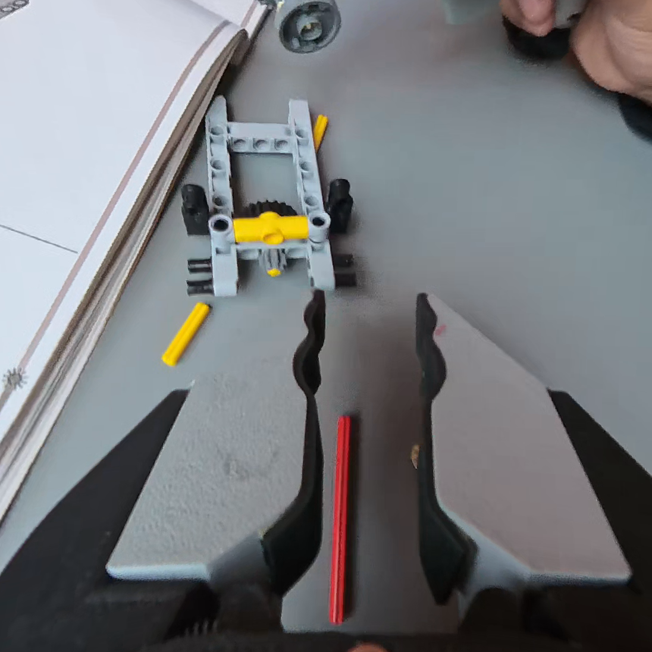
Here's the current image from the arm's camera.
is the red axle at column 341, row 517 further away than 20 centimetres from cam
nope

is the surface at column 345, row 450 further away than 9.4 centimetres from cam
yep

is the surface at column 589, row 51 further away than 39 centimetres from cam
nope

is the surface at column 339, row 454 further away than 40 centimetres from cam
nope

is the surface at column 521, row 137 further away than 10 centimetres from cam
yep

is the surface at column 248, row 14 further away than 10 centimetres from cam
yep

